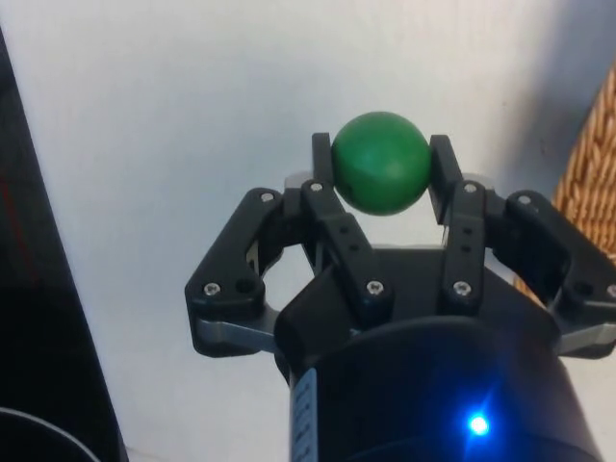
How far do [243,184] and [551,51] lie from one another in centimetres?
20.5

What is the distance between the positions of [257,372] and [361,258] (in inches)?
15.41

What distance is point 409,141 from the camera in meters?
0.204

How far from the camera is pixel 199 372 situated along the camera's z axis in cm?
52.3

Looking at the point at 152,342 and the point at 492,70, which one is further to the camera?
the point at 152,342

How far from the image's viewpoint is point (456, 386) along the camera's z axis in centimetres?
10.6

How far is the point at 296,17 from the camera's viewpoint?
1.093ft

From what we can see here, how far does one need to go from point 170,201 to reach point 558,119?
0.853ft

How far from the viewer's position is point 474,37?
0.332 meters

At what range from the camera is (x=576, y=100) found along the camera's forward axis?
0.350 metres

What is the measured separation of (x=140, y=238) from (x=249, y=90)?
0.149 meters

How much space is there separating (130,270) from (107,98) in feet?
0.467

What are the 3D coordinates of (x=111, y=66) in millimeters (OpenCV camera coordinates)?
(-121, -107, 360)

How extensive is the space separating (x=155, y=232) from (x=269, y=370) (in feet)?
0.540

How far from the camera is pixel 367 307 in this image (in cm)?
13.4

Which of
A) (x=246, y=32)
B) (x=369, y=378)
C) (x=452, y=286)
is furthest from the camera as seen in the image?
(x=246, y=32)

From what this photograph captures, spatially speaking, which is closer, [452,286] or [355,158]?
[452,286]

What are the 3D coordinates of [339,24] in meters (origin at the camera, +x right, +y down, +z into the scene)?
(0.017, -0.123, 0.333)

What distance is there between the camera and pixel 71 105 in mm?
378

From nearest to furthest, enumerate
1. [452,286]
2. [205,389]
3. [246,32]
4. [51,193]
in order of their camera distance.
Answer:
[452,286] < [246,32] < [51,193] < [205,389]

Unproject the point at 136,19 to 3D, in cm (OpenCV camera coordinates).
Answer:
(-10.1, -12.9, 34.2)

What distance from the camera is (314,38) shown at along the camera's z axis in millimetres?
339

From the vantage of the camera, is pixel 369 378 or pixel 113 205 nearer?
pixel 369 378
